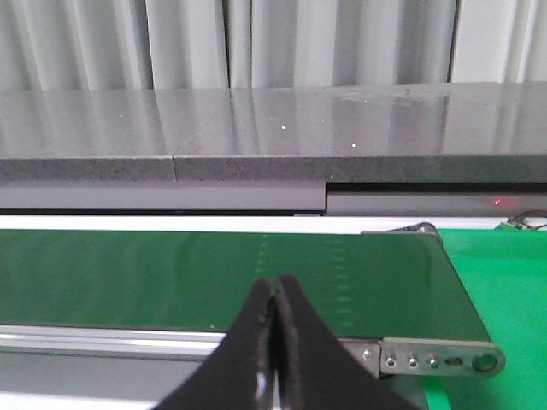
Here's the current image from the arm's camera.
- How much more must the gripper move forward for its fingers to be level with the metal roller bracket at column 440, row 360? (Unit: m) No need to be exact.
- That'd be 0.13m.
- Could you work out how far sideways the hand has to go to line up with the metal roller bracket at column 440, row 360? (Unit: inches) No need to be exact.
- Close to 4in to the right.
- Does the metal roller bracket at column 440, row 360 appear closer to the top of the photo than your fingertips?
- No.
